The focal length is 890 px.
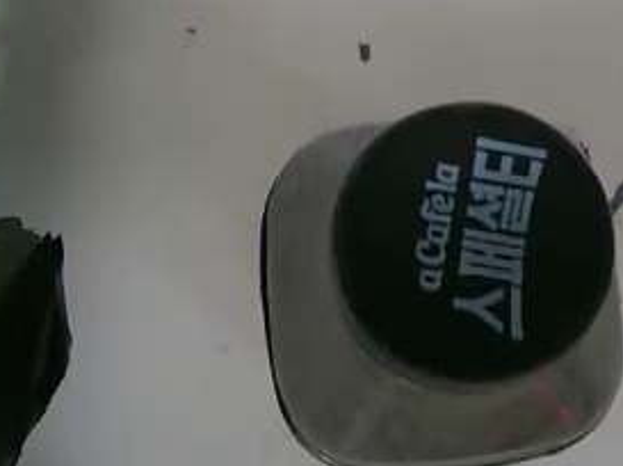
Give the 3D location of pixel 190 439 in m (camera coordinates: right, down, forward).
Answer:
(-0.035, 0.061, 0.281)

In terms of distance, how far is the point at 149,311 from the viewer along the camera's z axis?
0.946 feet

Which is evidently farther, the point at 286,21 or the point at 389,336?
the point at 286,21

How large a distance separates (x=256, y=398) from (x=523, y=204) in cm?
18.1

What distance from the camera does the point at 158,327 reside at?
0.29 m

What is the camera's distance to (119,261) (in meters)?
0.29

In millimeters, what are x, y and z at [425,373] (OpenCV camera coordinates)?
(15, 18, 114)

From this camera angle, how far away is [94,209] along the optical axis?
0.30 meters

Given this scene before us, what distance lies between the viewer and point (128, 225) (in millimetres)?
294

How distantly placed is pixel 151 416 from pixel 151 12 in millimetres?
132

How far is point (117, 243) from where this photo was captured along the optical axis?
293 millimetres

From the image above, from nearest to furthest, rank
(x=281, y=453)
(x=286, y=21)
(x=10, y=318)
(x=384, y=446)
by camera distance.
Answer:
1. (x=10, y=318)
2. (x=384, y=446)
3. (x=281, y=453)
4. (x=286, y=21)

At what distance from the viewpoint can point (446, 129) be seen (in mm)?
117

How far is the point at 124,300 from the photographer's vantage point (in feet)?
0.95

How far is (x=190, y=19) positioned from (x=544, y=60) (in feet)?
0.40

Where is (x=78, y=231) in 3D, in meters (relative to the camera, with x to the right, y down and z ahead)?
(-0.072, -0.001, 0.295)

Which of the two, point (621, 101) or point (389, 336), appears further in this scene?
point (621, 101)

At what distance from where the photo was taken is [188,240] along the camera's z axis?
0.29 m

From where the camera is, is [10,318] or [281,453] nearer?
[10,318]

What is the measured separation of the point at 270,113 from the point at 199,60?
0.03 metres

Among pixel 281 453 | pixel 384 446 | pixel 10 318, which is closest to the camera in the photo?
pixel 10 318

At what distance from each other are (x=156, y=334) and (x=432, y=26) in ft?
0.45

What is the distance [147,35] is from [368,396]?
0.20 m
